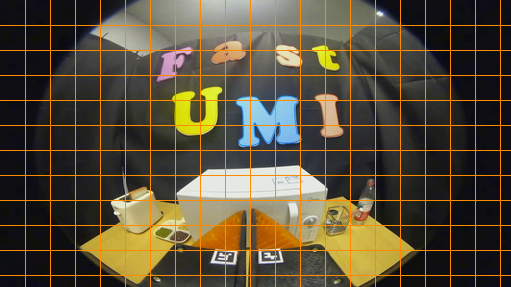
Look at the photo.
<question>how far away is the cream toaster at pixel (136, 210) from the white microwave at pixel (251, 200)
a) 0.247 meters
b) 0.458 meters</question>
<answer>b</answer>
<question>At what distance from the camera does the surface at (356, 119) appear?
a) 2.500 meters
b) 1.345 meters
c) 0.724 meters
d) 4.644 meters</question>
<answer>c</answer>
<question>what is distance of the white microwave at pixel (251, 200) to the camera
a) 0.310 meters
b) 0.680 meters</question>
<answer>a</answer>
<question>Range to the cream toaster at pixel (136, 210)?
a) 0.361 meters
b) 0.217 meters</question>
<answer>a</answer>
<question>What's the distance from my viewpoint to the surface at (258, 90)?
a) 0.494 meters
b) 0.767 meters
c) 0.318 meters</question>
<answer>b</answer>
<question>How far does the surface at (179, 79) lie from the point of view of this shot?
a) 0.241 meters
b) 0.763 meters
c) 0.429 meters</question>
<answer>b</answer>
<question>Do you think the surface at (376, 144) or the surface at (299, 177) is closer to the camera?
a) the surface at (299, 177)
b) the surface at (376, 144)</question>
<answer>a</answer>
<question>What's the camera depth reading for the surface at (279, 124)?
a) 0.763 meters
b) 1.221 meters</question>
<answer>a</answer>
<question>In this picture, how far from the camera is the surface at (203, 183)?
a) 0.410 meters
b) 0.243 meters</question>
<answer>a</answer>
